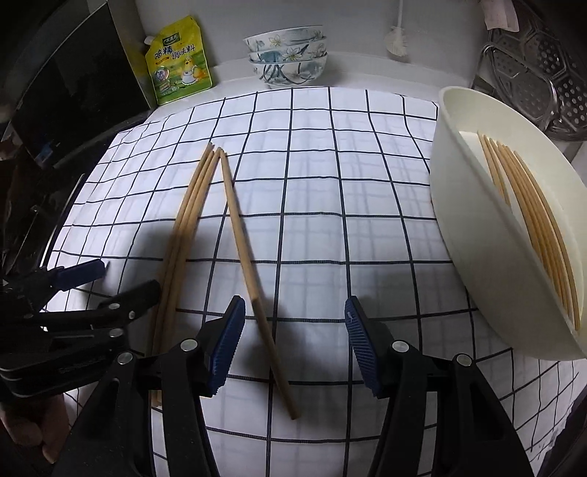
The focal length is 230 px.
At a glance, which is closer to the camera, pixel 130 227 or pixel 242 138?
pixel 130 227

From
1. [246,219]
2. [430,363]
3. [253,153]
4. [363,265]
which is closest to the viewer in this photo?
[430,363]

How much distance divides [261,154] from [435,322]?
8.21 inches

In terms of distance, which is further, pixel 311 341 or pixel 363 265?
pixel 363 265

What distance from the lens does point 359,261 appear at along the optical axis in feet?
0.493

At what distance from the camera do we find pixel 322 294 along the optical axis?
0.142 meters

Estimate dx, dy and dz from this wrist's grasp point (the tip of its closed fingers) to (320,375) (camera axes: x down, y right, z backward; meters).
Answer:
(0.038, 0.014, 0.011)

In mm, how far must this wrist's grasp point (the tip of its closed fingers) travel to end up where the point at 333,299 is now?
26

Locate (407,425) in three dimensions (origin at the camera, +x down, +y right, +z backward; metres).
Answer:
(0.046, 0.030, -0.041)

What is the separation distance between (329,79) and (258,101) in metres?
0.161

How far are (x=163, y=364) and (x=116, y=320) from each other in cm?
5.3

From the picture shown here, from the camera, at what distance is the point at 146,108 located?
0.310 meters

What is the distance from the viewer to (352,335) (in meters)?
0.106

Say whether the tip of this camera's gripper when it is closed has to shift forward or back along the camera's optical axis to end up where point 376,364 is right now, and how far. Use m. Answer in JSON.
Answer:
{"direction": "back", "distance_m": 0.060}

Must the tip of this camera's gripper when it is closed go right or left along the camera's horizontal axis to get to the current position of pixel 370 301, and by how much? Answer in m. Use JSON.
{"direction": "right", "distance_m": 0.047}

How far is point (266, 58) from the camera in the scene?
0.218 m

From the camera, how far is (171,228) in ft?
0.576

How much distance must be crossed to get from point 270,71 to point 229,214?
22.5cm

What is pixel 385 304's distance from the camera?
13.5cm

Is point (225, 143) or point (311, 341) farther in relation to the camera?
point (225, 143)

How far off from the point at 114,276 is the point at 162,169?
0.131 meters

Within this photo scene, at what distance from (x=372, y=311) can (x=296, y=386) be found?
0.216 feet

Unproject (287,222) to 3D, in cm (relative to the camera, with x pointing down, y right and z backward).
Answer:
(-2.1, -0.5, -16.9)

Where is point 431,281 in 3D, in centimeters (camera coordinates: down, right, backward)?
(2.3, 9.7, -13.8)

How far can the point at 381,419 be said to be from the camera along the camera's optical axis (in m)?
0.101

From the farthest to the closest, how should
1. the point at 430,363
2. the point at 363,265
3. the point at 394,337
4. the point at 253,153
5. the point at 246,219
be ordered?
the point at 253,153 → the point at 246,219 → the point at 363,265 → the point at 394,337 → the point at 430,363

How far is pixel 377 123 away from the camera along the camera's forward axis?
225 mm
